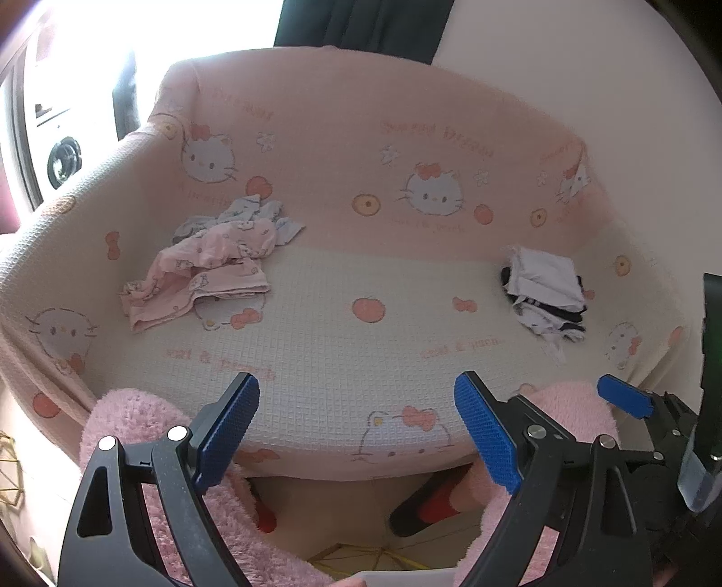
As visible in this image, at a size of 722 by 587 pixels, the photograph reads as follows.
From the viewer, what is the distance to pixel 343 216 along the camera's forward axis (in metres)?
0.657
